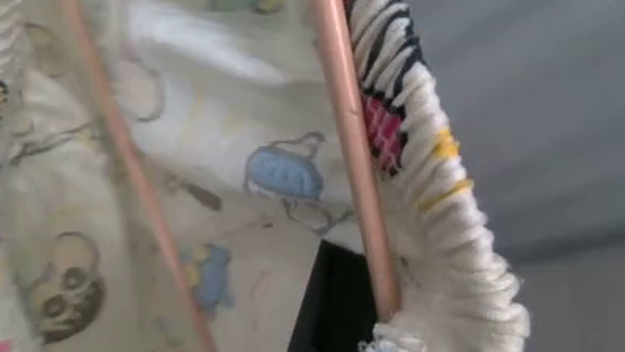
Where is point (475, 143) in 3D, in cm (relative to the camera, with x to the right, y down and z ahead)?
(46.9, -9.4, 146.2)

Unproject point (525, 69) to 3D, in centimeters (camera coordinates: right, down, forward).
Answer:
(51.7, -25.8, 123.1)

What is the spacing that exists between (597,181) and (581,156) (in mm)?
115

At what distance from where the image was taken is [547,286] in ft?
4.404

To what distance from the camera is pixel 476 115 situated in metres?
1.384

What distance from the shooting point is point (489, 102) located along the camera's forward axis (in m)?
1.338

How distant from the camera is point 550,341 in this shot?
124.6 cm

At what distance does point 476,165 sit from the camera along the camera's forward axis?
1.506m

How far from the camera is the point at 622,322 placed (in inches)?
45.50

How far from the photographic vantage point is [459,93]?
1345 millimetres

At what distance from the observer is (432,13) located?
1.193 metres

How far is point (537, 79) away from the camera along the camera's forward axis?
1240 millimetres

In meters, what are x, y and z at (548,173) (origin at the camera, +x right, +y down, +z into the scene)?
(0.698, -0.008, 1.475)
